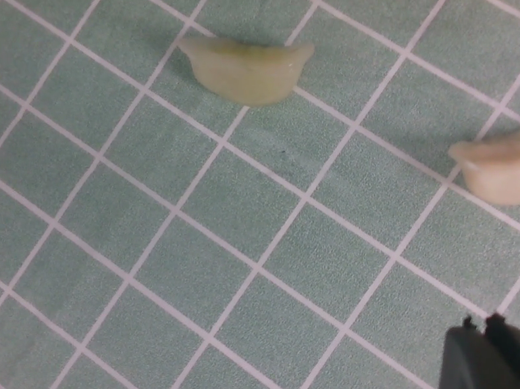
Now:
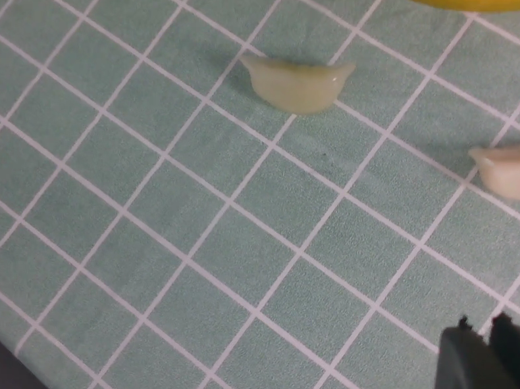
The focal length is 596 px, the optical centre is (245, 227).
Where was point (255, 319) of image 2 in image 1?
[208, 345]
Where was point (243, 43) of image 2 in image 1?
[186, 19]
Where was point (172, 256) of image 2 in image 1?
[111, 275]
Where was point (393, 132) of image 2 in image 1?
[363, 124]
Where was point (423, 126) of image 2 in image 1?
[398, 116]
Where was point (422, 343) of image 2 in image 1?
[399, 372]
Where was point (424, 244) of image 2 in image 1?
[399, 255]
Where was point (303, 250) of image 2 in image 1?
[260, 265]
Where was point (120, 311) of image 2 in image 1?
[55, 340]
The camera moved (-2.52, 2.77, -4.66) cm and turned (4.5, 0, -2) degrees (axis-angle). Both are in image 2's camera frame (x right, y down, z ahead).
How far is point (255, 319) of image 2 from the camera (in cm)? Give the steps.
Same point in image 1: (208, 345)
Lens distortion: small
With the camera's turn undone = (208, 345) rotated by (-4.5, 0, 2) degrees = (202, 393)
Shift in y = 393 - 319 = 74 px
Pixels from centre = 393 - 227 = 166 px
Depth = (focal length * move down - pixels from centre * move ahead) / shift = (596 * 2.77 - 166 * (-4.66)) / 74 = (1650.92 - (-773.56)) / 74 = 2424.48 / 74 = 32.8 cm
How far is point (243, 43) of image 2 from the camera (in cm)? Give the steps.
Same point in image 1: (186, 19)
Lens distortion: small
With the camera's turn undone = (186, 19) rotated by (-4.5, 0, 2) degrees = (194, 68)
Shift in x = 194 - 243 = -49 px
Pixels from centre = 194 - 245 = -51 px
Depth = (focal length * move right - pixels from centre * move ahead) / shift = (596 * (-2.52) - (-51) * (-4.66)) / (-49) = (-1501.92 - 237.66) / (-49) = -1739.58 / (-49) = 35.5 cm
